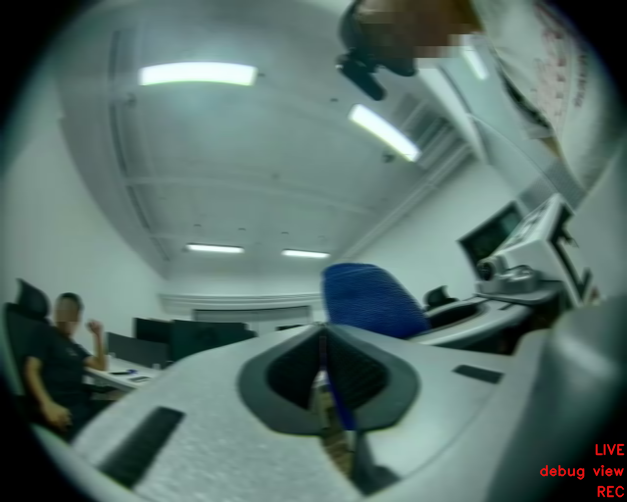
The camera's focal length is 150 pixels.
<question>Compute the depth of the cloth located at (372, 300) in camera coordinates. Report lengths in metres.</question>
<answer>About 0.1 m.</answer>
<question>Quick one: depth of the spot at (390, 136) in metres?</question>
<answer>About 1.4 m.</answer>
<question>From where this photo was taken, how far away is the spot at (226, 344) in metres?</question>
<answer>About 1.0 m.</answer>
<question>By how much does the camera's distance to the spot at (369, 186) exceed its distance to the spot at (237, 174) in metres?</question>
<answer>About 0.7 m.</answer>
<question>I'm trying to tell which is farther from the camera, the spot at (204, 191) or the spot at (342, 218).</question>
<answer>The spot at (342, 218).</answer>
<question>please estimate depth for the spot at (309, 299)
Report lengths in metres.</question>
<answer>About 4.4 m.</answer>
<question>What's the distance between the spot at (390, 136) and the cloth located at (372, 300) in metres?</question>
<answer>About 2.0 m.</answer>
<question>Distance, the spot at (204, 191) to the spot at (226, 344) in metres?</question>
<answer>About 2.6 m.</answer>
